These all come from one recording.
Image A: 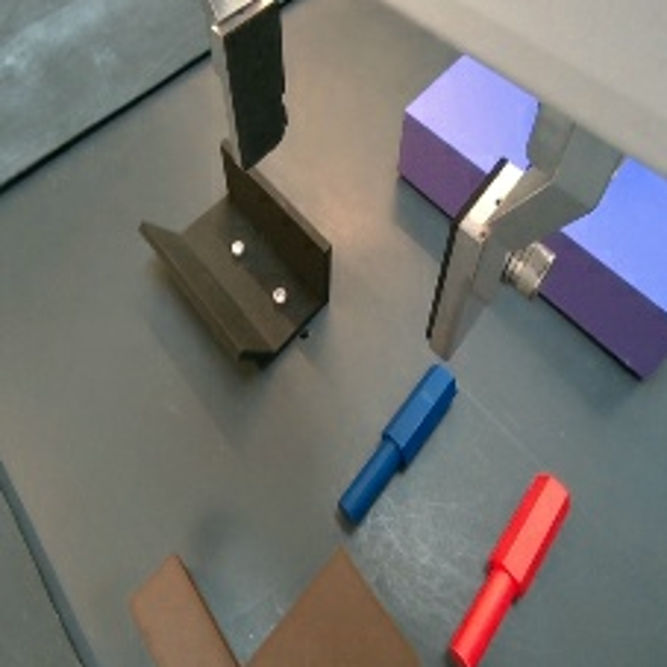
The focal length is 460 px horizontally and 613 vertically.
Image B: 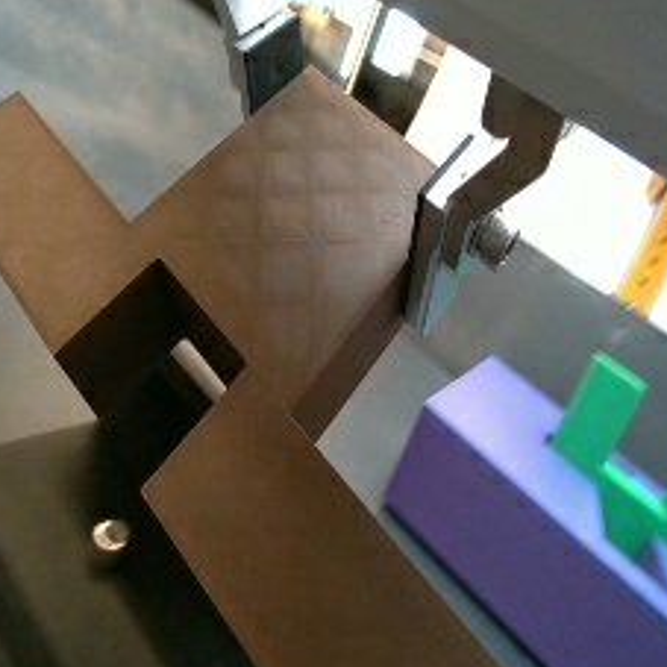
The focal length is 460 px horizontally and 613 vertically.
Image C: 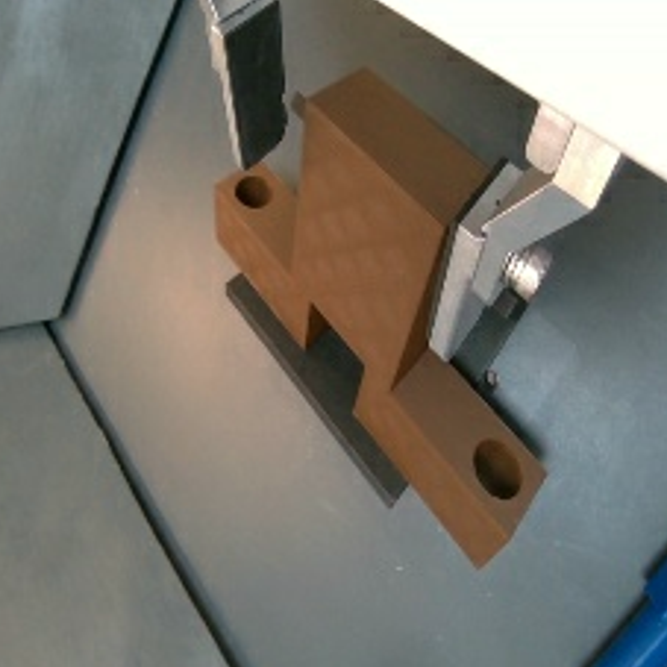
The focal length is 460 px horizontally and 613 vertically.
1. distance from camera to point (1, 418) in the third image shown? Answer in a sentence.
The z-distance from the camera to point (1, 418) in the third image shown is 33.3 centimeters.
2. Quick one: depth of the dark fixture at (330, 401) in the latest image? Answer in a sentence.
Looking through the camera, the dark fixture at (330, 401) in the latest image is about 21.8 centimeters away.
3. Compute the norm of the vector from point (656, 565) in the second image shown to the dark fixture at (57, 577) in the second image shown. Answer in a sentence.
A string stretched from point (656, 565) in the second image shown to the dark fixture at (57, 577) in the second image shown would measure 29.2 centimeters.
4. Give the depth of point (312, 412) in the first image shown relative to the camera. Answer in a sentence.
The camera's distance to point (312, 412) in the first image shown comes out to 32.0 centimeters.
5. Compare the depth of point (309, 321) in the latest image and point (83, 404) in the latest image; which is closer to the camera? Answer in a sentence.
The nearer to the camera, of point (309, 321) in the latest image and point (83, 404) in the latest image, is point (309, 321) in the latest image.
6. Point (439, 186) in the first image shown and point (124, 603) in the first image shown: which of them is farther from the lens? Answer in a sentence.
When point (439, 186) in the first image shown and point (124, 603) in the first image shown are compared by camera distance, the farther is point (439, 186) in the first image shown.
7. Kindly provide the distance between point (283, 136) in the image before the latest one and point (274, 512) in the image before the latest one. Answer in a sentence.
The Euclidean distance from point (283, 136) in the image before the latest one to point (274, 512) in the image before the latest one measures 8.4 centimeters.
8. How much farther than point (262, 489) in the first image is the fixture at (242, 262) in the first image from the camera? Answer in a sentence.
Relative to point (262, 489) in the first image, the fixture at (242, 262) in the first image is further back by 6.7 centimeters.
